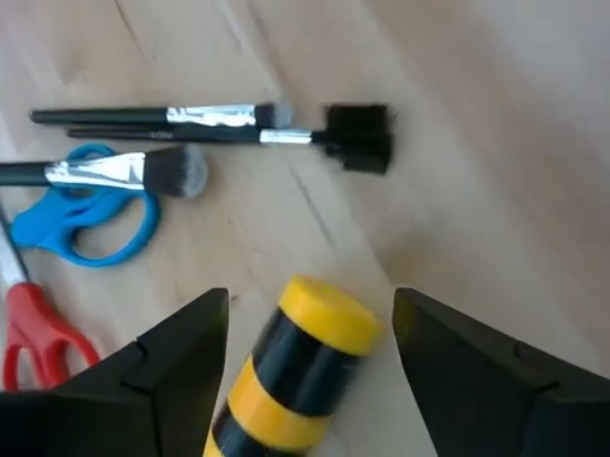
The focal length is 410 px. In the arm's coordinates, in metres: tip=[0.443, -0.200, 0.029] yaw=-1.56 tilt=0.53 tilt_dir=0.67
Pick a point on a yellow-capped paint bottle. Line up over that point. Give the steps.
Yellow-capped paint bottle: at (298, 368)
Spot straight below the gripper: (327, 298)
Gap right in the image ≈ -0.008 m
Gap up in the image ≈ -0.020 m
Image right, in the arm's axes = (cos(yaw), sin(yaw)) = (cos(-1.56), sin(-1.56)) = (0.011, -1.000)
Image up, in the arm's axes = (-sin(yaw), cos(yaw)) = (1.000, 0.011)
Move = gap right · image right + gap up · image up = -0.008 · (0.011, -1.000) + (-0.020) · (1.000, 0.011) = (-0.020, 0.008) m
New position = tip + move = (0.443, -0.200) + (-0.020, 0.008) = (0.423, -0.192) m
Distance to move = √((-0.020)² + 0.008²) = 0.022 m
Already lined up (within 0.02 m)? 0.022 ≥ 0.02, so no
